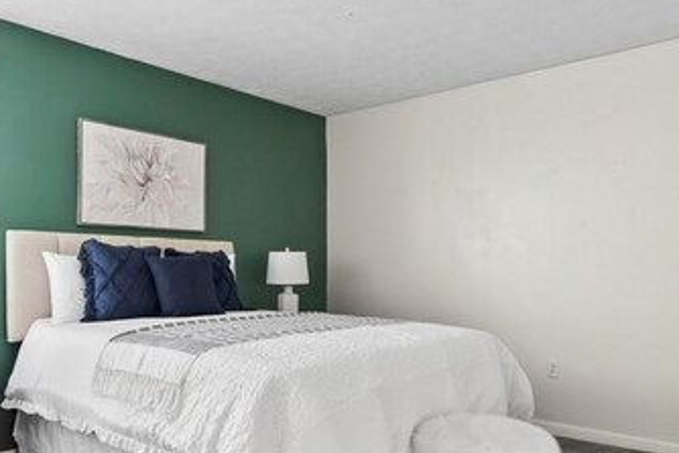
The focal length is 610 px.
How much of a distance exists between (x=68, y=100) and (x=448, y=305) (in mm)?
3082

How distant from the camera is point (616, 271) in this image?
4.07 meters

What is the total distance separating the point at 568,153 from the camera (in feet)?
14.2

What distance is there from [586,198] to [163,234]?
290 cm

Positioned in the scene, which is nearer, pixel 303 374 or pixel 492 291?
pixel 303 374

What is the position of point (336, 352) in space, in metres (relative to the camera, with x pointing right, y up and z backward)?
(-0.02, -0.49, -2.32)

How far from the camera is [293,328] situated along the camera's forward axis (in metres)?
2.93

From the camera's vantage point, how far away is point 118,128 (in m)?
3.96

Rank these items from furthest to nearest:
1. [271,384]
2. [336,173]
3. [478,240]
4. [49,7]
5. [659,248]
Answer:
[336,173]
[478,240]
[659,248]
[49,7]
[271,384]

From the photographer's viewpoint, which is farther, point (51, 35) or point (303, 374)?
point (51, 35)

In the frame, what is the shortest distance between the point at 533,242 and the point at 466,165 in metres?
0.79

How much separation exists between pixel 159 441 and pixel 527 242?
10.0 ft

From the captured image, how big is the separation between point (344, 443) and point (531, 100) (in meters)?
3.22

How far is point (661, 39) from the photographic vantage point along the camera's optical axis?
13.0ft

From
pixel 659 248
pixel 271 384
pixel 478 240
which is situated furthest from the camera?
pixel 478 240

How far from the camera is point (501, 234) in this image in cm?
460

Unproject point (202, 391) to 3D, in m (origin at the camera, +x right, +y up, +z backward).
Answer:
(-0.52, -0.62, -2.21)

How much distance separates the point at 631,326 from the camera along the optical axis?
399cm

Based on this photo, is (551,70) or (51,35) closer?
(51,35)

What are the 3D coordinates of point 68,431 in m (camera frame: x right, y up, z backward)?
(-1.37, -1.03, -2.91)

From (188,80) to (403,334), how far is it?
2720 millimetres

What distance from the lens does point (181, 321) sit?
307cm

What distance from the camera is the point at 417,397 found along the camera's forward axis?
96.2 inches
